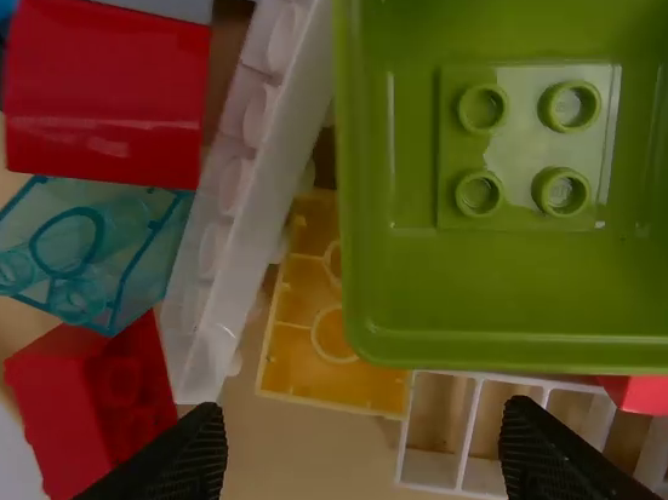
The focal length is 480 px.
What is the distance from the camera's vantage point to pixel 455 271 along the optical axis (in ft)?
0.296

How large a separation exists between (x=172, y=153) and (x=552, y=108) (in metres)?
0.073

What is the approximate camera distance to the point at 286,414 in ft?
0.480

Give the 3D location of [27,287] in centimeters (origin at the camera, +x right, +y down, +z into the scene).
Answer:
(-6.7, 0.8, 10.6)

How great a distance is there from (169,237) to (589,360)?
9.2 cm

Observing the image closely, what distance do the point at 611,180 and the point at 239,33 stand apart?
0.086 meters

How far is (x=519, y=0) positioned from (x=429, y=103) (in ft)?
0.073

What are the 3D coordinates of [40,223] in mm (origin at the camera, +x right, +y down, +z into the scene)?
(-64, -6, 106)

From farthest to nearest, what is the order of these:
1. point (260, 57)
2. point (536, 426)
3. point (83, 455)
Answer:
point (83, 455)
point (260, 57)
point (536, 426)

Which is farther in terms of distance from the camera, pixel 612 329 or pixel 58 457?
pixel 58 457

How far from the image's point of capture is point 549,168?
0.089m

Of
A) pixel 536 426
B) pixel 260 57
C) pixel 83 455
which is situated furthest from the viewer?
pixel 83 455

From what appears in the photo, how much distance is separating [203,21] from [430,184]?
5.5cm

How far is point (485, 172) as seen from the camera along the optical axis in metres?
0.089

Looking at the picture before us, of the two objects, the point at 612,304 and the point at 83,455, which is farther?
the point at 83,455

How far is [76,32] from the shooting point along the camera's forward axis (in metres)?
0.091

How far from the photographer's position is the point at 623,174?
0.283 feet

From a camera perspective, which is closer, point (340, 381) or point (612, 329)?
point (612, 329)

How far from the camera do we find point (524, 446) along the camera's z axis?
3.16 inches

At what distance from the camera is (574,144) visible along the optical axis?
0.285 ft

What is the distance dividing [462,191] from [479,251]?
0.012 meters

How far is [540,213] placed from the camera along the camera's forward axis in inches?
3.61

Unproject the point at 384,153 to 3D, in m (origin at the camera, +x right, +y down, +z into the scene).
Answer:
(0.010, -0.018, 0.090)
